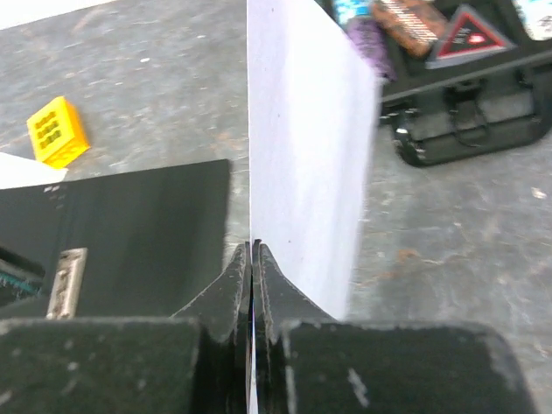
- Say whether the spot at x=358, y=133 sits closer to the lens than the spot at x=45, y=36 does. True or false?
- True
- Say whether the spot at x=59, y=268 sits closer to the lens than the spot at x=429, y=78 does. True or false?
- False
- Say whether the spot at x=191, y=163 sits closer to the lens than the spot at x=519, y=53 does. True or false?
- False
- Looking at this photo, what's the depth of the spot at x=396, y=155? No need to be exact.
- Around 39 cm
